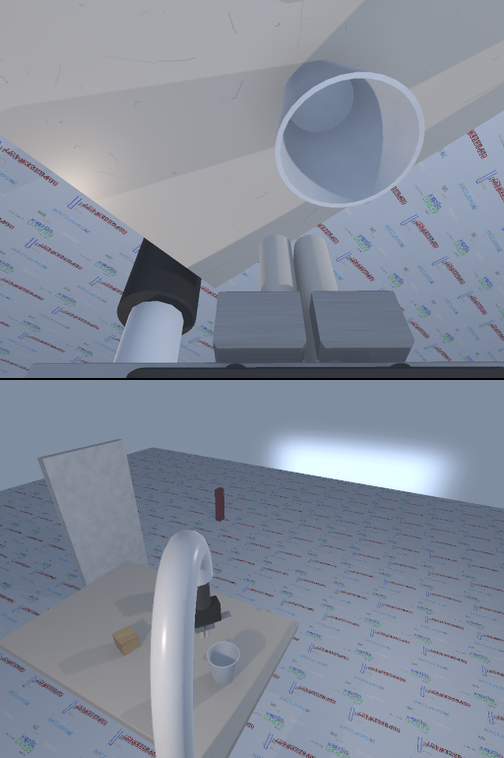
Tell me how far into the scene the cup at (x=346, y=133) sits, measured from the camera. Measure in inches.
10.0 inches

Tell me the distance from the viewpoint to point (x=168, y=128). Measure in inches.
10.6 inches

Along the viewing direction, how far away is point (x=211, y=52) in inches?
9.4 inches

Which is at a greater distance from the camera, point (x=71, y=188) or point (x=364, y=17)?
point (x=71, y=188)

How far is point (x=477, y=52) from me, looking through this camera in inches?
9.6 inches

